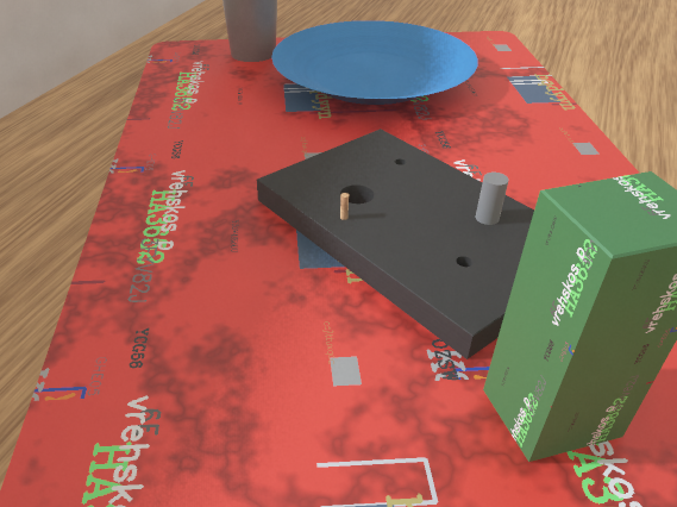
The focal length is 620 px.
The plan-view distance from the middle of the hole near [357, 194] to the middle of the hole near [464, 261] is 9.1 cm.
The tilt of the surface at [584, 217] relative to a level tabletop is 0°.
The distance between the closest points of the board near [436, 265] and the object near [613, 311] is 2.1 cm.
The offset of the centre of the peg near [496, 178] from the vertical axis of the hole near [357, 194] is 8.4 cm.
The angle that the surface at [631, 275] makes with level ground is 90°.
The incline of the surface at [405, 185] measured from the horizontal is 0°.
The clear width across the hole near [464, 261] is 1.0 cm.
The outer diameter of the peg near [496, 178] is 1.4 cm.
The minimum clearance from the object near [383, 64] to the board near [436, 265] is 4.2 cm.
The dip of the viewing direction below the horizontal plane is 39°.
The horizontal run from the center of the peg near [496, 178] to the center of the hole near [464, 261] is 4.8 cm.
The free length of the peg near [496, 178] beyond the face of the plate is 2.9 cm.
